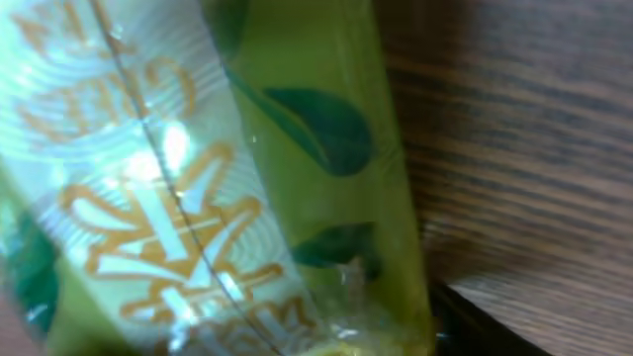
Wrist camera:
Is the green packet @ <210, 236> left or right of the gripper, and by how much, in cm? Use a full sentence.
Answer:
Compared with the fingertips, the green packet @ <210, 236> sits off to the side by 1.8 cm left.
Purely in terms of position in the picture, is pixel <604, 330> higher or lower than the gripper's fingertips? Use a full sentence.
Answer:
In the picture, pixel <604, 330> appears lower than the gripper's fingertips.
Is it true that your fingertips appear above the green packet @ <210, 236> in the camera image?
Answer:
No.
